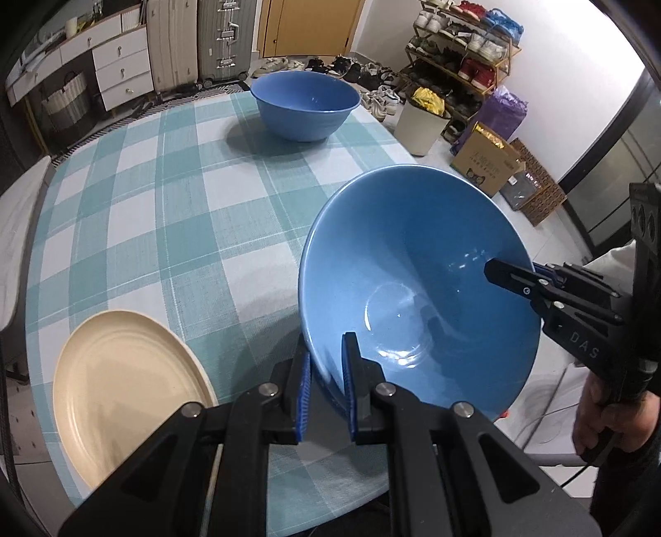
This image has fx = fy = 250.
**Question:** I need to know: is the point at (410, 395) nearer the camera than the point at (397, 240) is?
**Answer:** Yep.

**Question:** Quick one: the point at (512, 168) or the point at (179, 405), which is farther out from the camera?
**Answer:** The point at (512, 168).

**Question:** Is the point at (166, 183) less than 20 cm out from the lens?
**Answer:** Nope.

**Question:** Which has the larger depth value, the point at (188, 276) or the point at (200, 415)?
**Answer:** The point at (188, 276).

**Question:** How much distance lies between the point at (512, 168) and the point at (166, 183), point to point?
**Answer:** Around 141.6 cm.

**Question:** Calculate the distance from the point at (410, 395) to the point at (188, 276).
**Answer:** Around 24.5 cm.

